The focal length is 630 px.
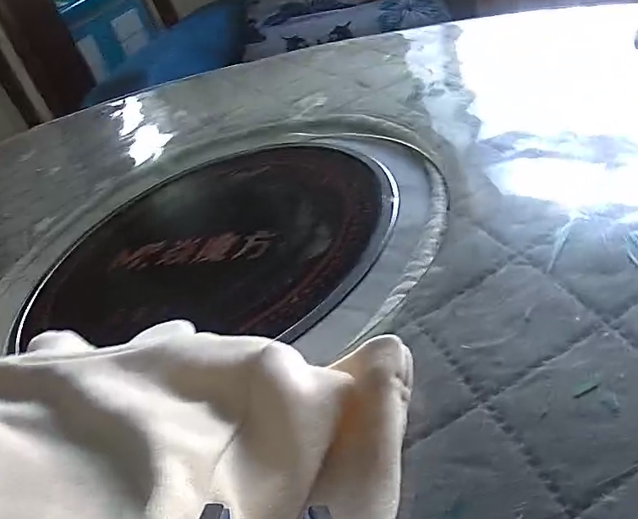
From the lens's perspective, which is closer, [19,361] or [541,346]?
[541,346]

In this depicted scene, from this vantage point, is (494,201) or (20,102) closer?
(494,201)

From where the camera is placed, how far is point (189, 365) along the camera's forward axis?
0.679ft

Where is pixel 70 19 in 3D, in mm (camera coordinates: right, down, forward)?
(-1287, -1343, 3038)

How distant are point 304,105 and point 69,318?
25.5 cm

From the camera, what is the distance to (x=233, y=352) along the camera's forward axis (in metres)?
0.202

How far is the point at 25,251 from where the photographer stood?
0.459 m

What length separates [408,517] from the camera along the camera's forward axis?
0.176m

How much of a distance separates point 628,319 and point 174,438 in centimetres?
16.5

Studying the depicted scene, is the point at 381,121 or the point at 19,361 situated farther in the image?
the point at 381,121

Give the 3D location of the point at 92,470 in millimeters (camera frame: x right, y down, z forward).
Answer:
(-73, 67, 186)

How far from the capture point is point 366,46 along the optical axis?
577mm

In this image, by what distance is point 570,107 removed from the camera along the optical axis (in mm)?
360

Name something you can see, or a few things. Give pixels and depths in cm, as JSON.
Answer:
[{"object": "garment", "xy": [127, 427], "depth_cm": 19.0}]

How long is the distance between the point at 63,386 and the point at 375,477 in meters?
0.123

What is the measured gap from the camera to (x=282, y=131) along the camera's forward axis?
0.467 meters

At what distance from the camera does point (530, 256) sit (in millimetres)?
259

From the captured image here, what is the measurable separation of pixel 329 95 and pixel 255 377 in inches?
13.70
